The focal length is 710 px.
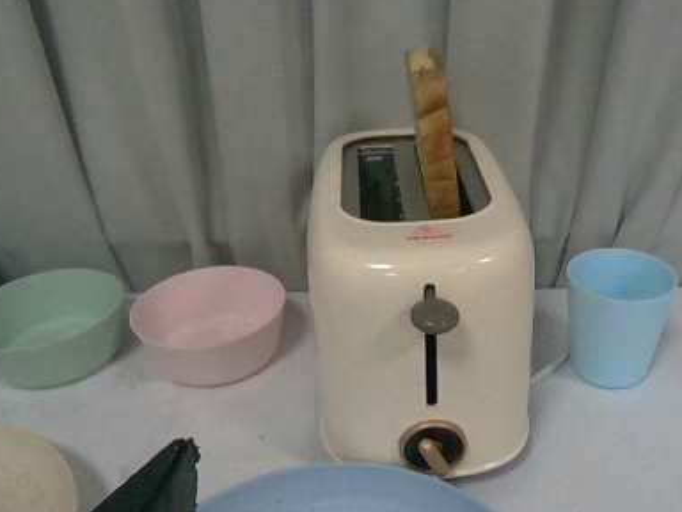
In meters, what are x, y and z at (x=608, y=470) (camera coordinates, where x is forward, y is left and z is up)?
(0.434, -0.171, -0.137)

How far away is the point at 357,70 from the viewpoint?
52.2 centimetres

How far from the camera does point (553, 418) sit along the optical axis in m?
0.481

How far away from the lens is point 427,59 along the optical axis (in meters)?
0.427

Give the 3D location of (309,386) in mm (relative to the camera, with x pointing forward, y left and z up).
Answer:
(526, 23, -97)

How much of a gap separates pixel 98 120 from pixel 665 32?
1.384 ft

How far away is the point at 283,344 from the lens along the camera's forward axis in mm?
573

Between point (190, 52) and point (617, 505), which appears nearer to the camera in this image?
point (617, 505)

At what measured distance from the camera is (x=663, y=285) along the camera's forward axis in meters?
0.491

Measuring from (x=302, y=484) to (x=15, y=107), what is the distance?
358 mm

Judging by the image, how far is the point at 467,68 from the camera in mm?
505

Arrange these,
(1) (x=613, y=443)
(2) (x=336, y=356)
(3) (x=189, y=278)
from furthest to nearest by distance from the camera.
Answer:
(3) (x=189, y=278) → (1) (x=613, y=443) → (2) (x=336, y=356)

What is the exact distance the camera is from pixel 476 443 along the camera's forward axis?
40.5 centimetres

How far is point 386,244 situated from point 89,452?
0.259m

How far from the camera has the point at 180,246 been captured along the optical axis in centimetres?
61.8

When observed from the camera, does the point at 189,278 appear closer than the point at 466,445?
No

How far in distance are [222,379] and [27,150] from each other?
23.6cm

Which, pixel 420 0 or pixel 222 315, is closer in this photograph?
pixel 420 0

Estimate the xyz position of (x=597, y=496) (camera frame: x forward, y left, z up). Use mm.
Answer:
(415, -157, -147)

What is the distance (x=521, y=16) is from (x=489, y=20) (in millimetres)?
22

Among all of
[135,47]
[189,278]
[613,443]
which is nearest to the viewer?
[613,443]

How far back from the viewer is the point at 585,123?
535 millimetres

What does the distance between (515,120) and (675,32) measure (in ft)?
0.408
